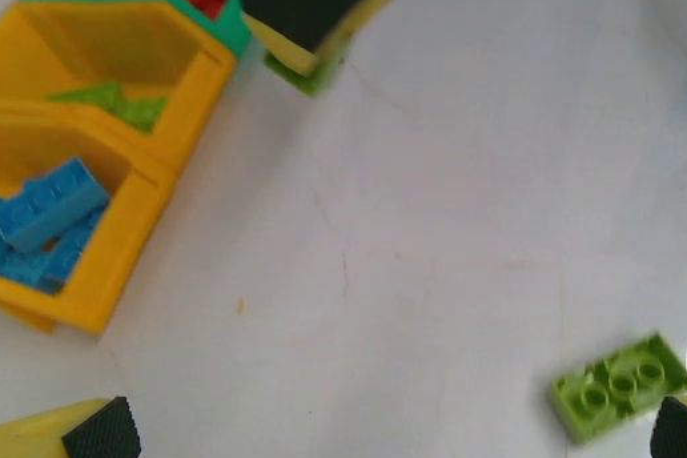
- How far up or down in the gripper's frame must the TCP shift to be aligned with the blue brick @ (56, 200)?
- 0.056 m down
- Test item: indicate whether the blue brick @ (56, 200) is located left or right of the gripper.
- left
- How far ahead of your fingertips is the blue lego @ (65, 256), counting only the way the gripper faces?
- about 0.227 m
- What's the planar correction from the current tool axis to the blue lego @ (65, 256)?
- 0.209 m to the left; 0.091 m down
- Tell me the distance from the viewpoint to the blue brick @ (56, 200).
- about 0.336 m
